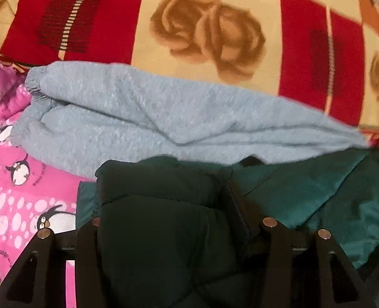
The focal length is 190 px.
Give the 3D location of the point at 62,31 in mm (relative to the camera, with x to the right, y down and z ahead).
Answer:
(-216, -204, 224)

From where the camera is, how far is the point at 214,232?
0.279ft

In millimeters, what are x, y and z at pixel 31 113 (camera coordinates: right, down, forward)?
(-234, -55, 211)

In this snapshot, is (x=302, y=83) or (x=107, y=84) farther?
(x=302, y=83)

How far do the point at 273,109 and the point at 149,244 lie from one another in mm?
289

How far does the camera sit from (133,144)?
8.94 inches

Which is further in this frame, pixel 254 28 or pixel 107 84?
pixel 254 28

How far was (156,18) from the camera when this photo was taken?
257 millimetres

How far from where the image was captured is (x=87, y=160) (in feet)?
0.632

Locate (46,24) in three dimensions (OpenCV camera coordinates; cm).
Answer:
(-24.4, -21.6, 20.4)

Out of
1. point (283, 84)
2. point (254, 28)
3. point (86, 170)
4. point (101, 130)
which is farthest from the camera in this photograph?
point (283, 84)

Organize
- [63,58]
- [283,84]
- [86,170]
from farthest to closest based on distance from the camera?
[283,84] > [63,58] > [86,170]

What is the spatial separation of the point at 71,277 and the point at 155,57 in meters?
0.310

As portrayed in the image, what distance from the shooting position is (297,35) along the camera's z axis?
0.276 metres

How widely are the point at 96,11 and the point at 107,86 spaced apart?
160mm

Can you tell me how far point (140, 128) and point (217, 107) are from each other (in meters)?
0.113

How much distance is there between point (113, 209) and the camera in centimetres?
7.8

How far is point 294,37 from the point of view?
0.910 feet

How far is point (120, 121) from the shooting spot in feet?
0.794

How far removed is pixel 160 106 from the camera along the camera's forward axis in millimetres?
252

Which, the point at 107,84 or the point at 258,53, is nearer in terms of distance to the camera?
the point at 107,84

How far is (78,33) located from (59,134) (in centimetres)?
18.5

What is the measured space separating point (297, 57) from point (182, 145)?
0.276 metres
